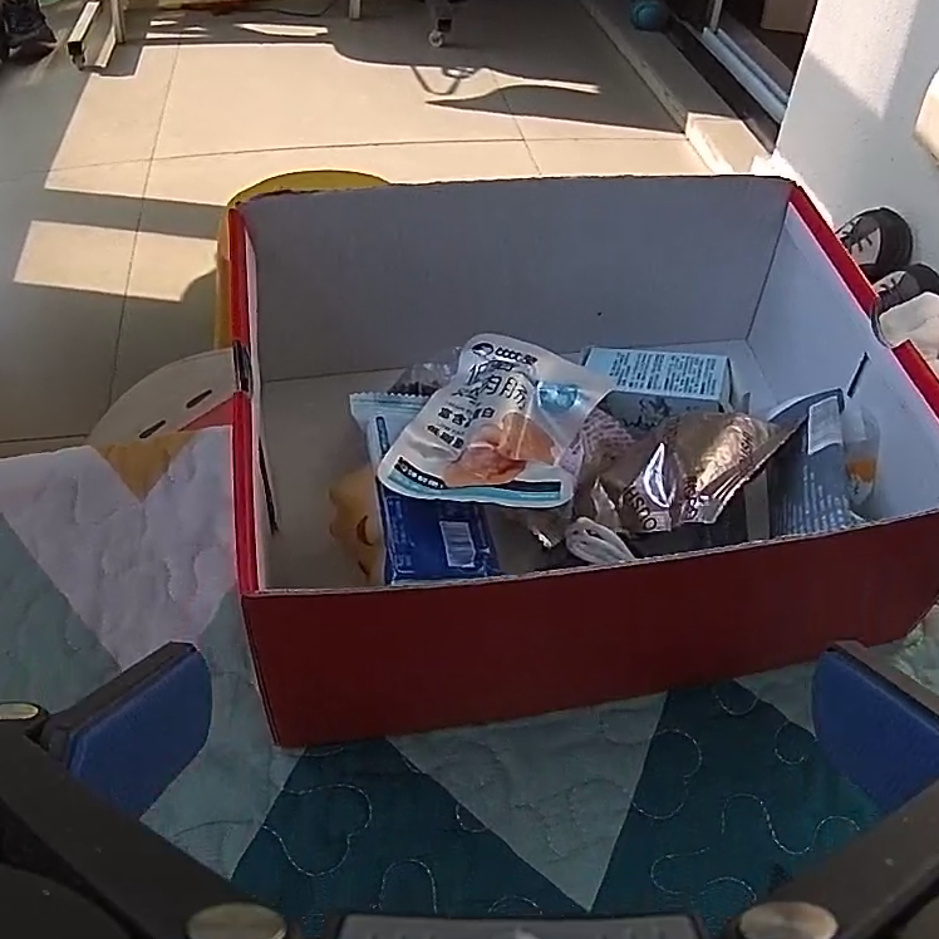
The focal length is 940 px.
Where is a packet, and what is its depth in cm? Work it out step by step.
Location: (499, 431)
Opposite edges: (420, 404), (569, 458)
Apparent span = √((569 − 420)² + (458 − 404)²) = 158 px
True span ≈ 6.5 cm
Depth = focal length × true span ÷ apparent span = 940 × 6.5 ÷ 158 = 38.7 cm
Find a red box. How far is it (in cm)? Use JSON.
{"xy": [345, 283], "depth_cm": 43.8}
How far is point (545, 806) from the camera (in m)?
0.33
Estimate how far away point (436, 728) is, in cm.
34.9
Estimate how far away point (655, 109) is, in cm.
159.9
